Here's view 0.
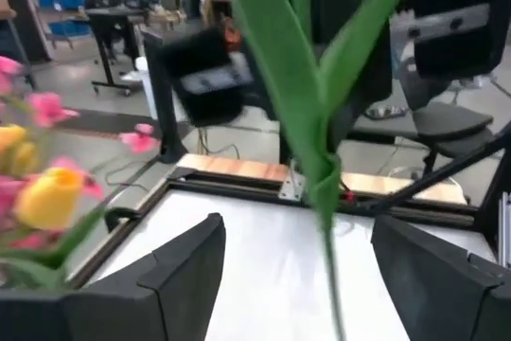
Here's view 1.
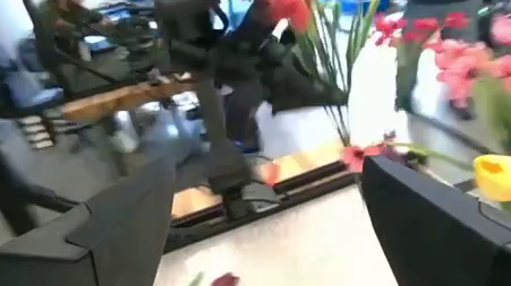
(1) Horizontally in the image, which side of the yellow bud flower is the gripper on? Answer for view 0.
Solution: Right
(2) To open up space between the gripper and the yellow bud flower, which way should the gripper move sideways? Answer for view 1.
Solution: Left
